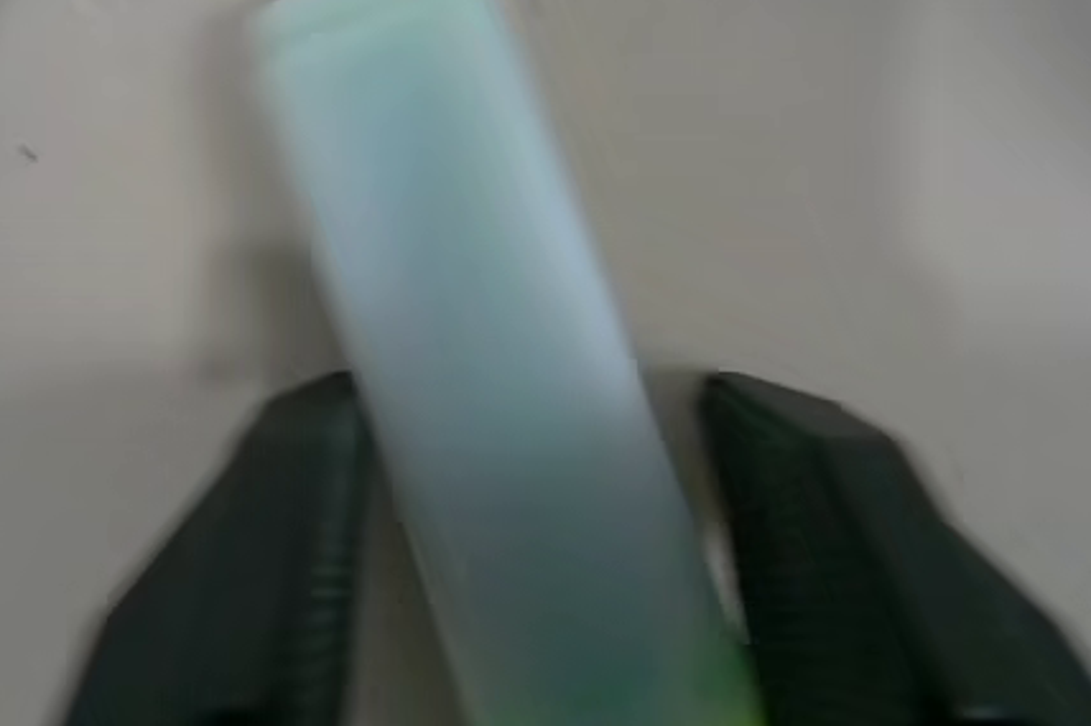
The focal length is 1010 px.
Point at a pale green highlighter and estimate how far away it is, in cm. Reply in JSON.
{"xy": [602, 668], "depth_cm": 8.8}
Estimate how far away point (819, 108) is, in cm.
10.1
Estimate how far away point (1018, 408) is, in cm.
9.9
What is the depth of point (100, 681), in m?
0.067
